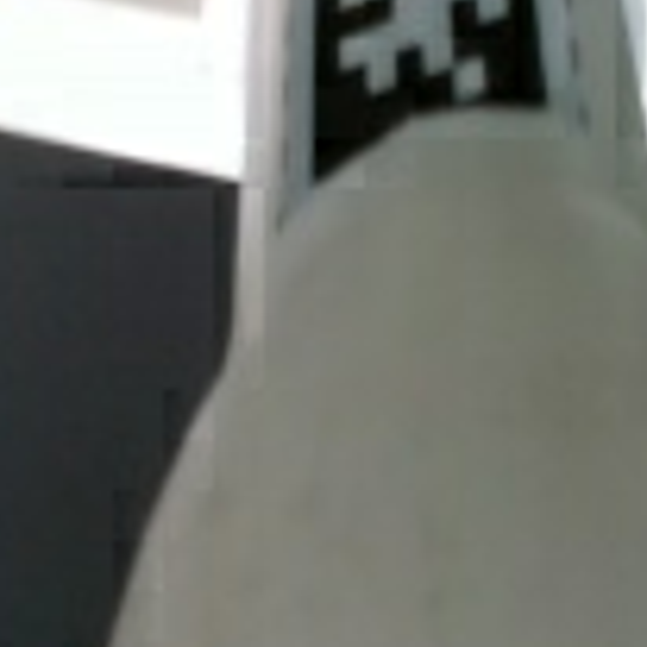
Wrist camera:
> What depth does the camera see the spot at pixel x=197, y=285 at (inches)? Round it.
10in.
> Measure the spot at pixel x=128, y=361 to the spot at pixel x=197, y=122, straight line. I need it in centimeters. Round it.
8cm.
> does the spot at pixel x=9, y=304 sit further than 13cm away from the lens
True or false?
True.
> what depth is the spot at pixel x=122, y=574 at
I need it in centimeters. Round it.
29cm.
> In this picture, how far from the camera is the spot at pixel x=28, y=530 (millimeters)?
282mm.
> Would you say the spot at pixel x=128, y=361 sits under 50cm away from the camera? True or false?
True.
